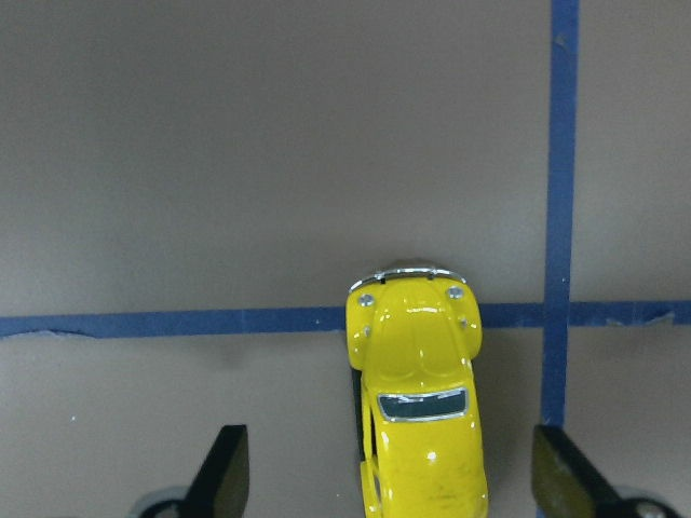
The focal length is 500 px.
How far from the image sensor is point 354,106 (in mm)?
181

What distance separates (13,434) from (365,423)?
0.142 m

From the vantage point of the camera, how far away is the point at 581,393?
198mm

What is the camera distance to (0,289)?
0.188 meters

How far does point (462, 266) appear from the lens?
0.191 m

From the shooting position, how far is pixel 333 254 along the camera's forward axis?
18.9 cm

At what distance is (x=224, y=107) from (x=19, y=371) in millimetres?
129

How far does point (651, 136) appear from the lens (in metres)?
0.185

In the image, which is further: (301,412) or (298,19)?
(301,412)

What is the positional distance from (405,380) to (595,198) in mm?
100

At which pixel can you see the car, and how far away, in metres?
[422,421], 0.159 metres

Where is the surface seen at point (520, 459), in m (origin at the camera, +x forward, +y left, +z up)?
(0.202, -0.069, -0.082)

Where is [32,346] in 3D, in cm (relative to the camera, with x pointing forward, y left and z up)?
(19.2, 12.2, -3.4)

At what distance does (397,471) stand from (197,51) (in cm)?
15.9

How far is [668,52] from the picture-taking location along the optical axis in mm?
181

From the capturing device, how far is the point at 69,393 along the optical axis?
0.195 m
